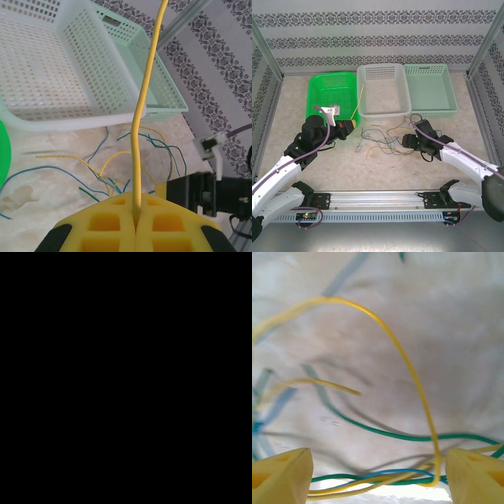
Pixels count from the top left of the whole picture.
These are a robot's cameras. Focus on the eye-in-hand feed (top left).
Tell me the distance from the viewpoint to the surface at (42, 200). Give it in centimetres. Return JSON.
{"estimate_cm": 29.7}

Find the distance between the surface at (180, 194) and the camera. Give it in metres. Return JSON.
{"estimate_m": 0.304}

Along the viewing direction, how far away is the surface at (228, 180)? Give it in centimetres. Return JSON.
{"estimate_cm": 30.1}

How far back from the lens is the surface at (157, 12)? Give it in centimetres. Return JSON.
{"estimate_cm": 73.6}

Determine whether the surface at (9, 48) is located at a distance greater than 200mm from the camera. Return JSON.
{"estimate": true}

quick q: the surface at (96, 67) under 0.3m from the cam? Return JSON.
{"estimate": false}

